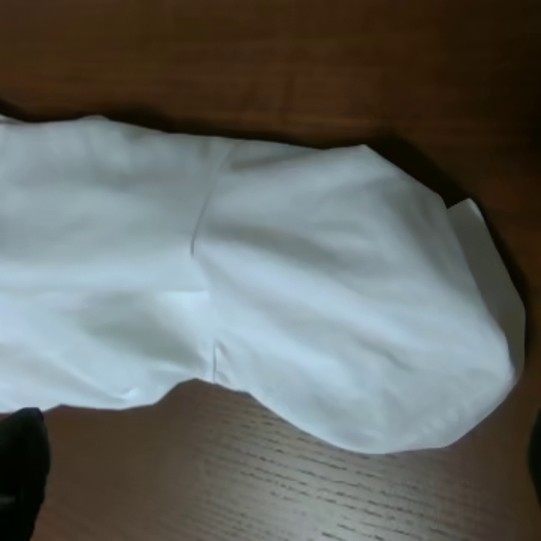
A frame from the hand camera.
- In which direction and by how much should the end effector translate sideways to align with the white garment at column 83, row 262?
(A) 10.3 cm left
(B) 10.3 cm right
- A
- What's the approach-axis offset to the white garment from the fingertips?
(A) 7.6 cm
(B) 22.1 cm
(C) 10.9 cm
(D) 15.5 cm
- D
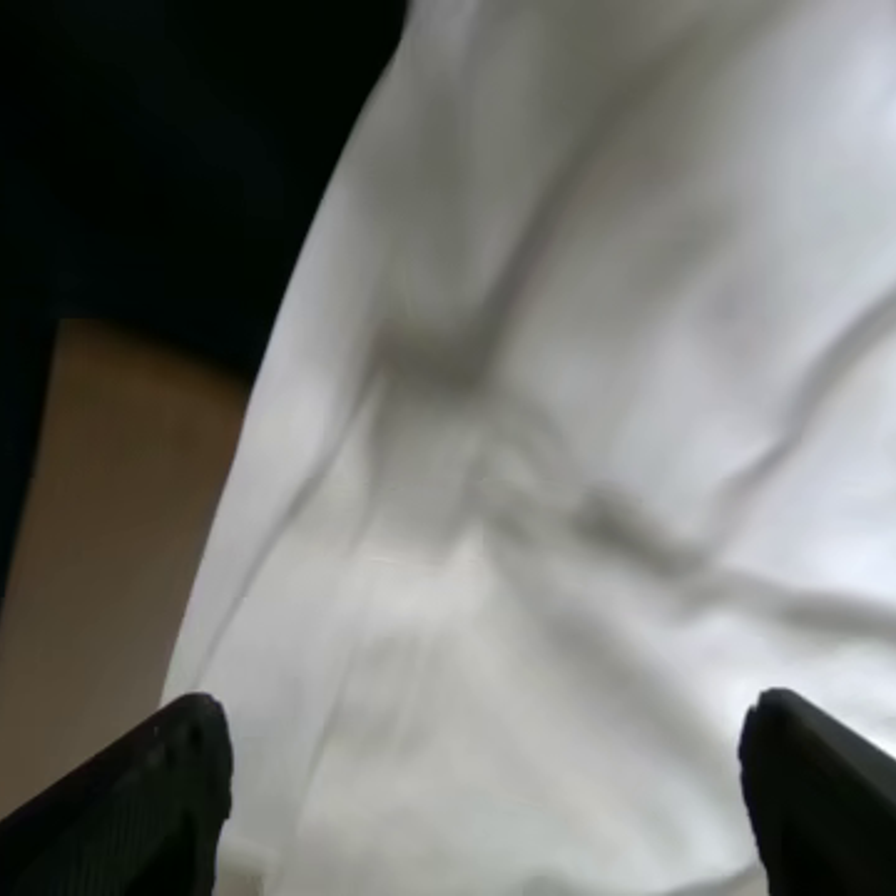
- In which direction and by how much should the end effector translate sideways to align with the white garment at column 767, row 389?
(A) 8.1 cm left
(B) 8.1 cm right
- B
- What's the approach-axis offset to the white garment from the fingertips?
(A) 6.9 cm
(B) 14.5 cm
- B
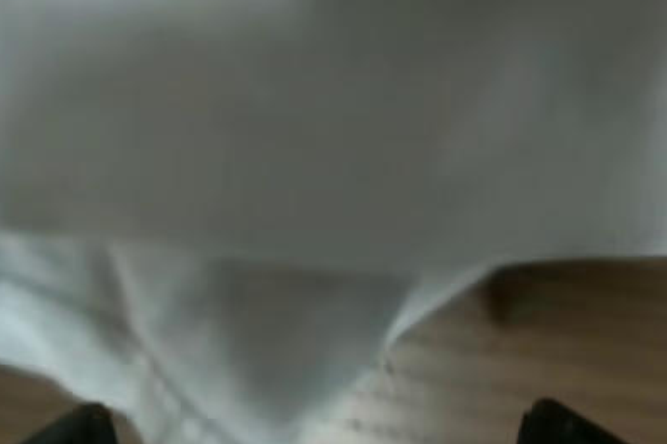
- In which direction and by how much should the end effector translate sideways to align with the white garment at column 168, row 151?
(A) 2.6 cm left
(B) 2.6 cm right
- A
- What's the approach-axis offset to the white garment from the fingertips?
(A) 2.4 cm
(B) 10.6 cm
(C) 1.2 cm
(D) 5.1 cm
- A
